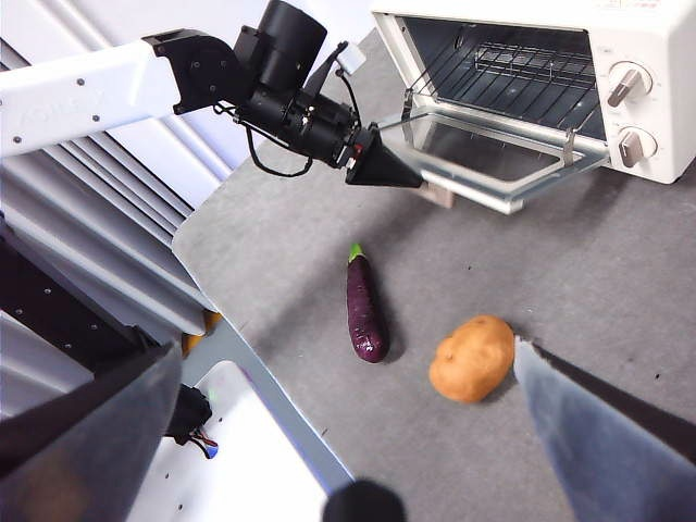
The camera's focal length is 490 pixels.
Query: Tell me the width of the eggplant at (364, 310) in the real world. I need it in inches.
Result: 1.6 inches
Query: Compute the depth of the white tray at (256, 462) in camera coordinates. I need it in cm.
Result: 55.9 centimetres
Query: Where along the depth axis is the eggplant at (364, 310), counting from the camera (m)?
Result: 0.564 metres
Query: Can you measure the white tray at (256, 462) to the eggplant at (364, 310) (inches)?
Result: 8.3 inches
